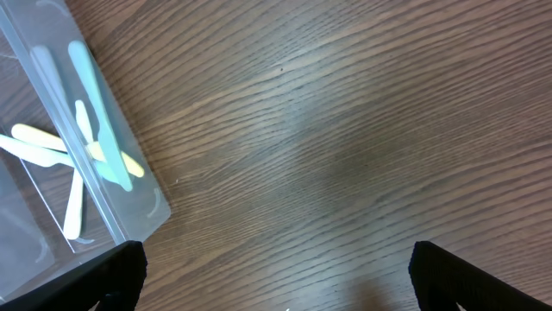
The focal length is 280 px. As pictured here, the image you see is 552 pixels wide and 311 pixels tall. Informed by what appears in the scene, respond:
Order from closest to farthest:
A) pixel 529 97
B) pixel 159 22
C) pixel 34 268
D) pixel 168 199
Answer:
pixel 529 97
pixel 159 22
pixel 168 199
pixel 34 268

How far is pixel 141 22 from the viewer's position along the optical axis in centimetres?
29.8

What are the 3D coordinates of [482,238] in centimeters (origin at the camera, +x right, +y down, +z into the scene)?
(21.0, 8.5, 27.8)

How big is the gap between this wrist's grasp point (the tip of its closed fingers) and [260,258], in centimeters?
24.4

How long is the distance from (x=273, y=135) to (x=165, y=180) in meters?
0.14

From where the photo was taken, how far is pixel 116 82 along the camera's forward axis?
315mm

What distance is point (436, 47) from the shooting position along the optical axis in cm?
25.5

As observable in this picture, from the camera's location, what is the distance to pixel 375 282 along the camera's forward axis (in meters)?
0.30

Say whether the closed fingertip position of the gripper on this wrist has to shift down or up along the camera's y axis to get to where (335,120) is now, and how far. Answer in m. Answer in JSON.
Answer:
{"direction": "up", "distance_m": 0.069}

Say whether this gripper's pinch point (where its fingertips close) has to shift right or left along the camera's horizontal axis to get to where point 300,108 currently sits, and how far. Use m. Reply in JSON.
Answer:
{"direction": "right", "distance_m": 0.028}

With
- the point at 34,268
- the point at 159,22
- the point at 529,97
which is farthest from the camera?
the point at 34,268

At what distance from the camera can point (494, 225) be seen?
0.898 feet

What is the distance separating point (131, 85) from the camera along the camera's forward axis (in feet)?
1.02

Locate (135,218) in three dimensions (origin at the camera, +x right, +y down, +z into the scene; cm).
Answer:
(-14.6, 6.8, 29.6)

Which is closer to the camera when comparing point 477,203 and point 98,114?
point 477,203

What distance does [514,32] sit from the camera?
243 millimetres

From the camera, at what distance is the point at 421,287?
8.8 cm

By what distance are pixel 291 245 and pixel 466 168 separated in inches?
7.65

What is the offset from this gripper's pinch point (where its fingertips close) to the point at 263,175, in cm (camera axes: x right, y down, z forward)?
(-1.1, -1.2, 21.0)

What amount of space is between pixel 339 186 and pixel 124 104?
0.26 m

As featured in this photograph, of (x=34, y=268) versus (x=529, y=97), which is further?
(x=34, y=268)

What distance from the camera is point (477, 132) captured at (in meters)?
0.26

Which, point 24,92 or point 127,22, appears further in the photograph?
point 24,92

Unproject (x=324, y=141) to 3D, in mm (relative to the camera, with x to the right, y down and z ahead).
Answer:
(52, -13, 287)

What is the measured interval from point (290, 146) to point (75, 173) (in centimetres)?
26.4

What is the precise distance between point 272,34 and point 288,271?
0.26m

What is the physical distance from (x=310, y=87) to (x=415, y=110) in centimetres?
10.3
